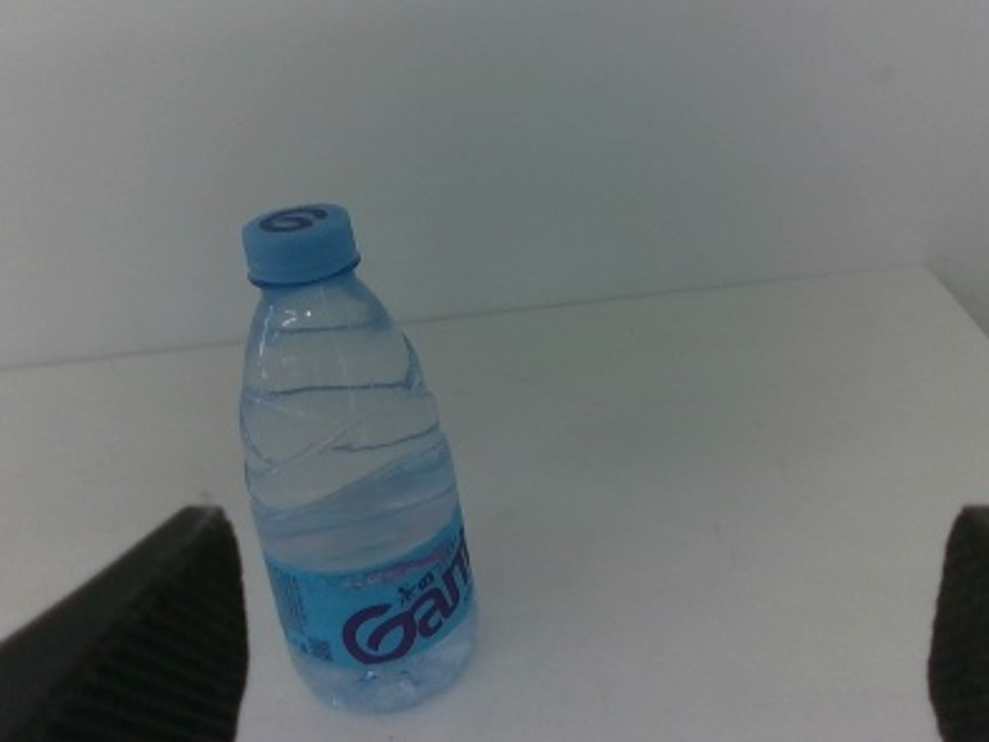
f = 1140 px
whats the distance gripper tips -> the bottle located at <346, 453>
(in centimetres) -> 23.3
